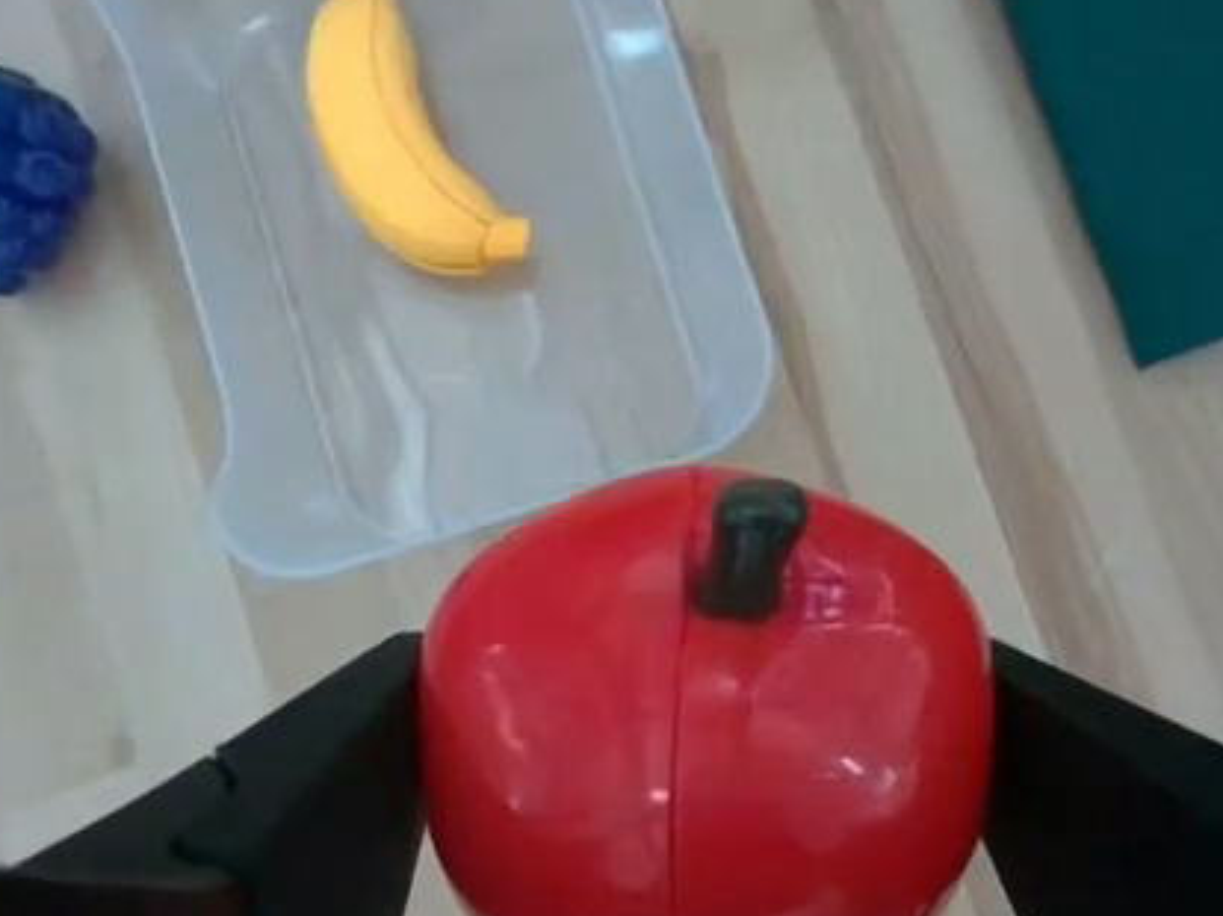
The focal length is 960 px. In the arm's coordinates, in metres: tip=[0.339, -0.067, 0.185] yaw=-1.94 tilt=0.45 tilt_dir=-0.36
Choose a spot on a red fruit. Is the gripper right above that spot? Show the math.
Red fruit: at (704, 749)
Where the gripper would land: (713, 690)
Error right in the image ≈ -0.003 m
Error up in the image ≈ -0.002 m
Image right, in the arm's axes = (cos(yaw), sin(yaw)) = (cos(-1.94), sin(-1.94)) = (-0.361, -0.933)
Image up, in the arm's axes = (-sin(yaw), cos(yaw)) = (0.933, -0.361)
Move = error right × image right + error up × image up = -0.003 × (-0.361, -0.933) + (-0.002) × (0.933, -0.361) = (-0.001, 0.004) m
New position = tip + move = (0.339, -0.067) + (-0.001, 0.004) = (0.338, -0.063) m
Length of the move = √((-0.001)² + 0.004²) = 0.004 m
Lined up (within 0.02 m)? 0.004 < 0.02, so yes
